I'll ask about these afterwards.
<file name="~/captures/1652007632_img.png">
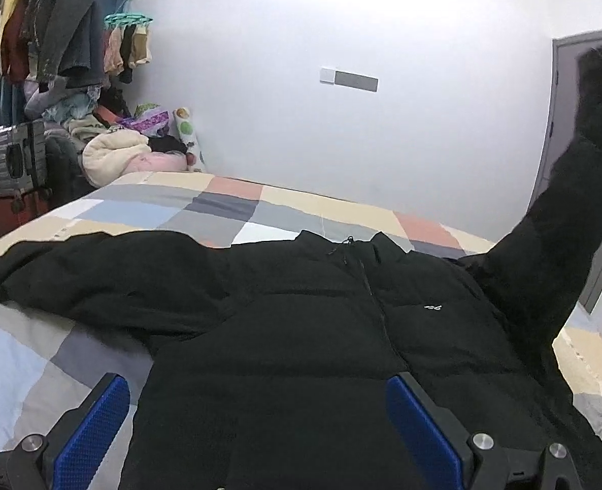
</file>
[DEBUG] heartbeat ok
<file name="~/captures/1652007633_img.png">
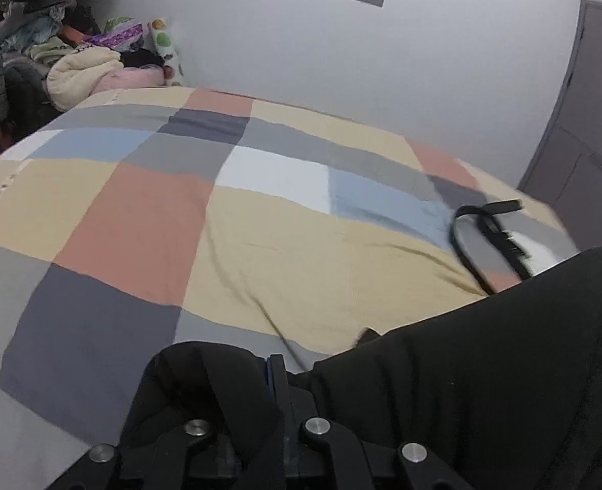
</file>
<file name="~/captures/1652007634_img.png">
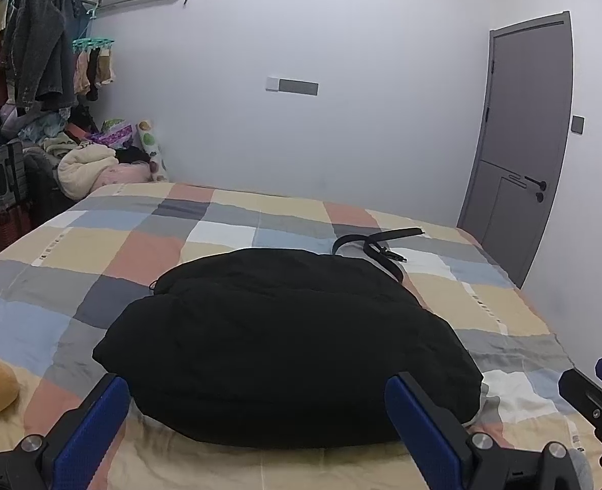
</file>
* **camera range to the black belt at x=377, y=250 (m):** 0.96
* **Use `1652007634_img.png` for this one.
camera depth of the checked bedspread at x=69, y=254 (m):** 0.68
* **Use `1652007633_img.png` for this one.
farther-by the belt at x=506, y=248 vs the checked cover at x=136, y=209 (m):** 0.15
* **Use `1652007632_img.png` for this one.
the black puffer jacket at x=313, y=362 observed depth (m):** 0.33
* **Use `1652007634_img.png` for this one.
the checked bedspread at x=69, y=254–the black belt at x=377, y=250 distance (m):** 0.90
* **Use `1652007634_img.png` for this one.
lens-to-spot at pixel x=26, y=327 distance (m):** 0.42
